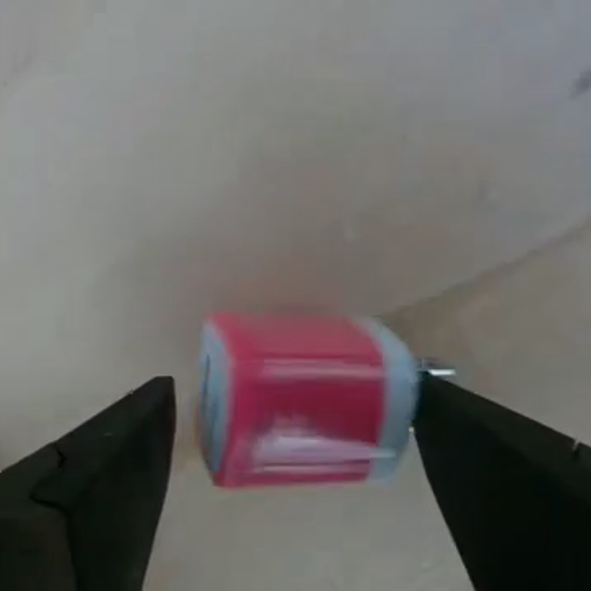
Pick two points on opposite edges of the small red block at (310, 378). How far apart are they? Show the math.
Physical size ≈ 3.1 cm
Edge pixels: (310, 316), (310, 483)
Apparent size = 483 − 316 = 167 px
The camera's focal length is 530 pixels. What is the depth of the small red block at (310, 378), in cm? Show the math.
Distance from the camera = focal length × physical size / apparent size = 530 × 3.1 / 167 = 9.8 cm
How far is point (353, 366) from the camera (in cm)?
9.3
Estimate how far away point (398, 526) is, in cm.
13.1
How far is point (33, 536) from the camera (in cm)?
5.0
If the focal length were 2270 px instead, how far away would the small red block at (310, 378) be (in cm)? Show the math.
Distance from the camera = focal length × physical size / apparent size = 2270 × 3.1 / 167 = 42.1 cm
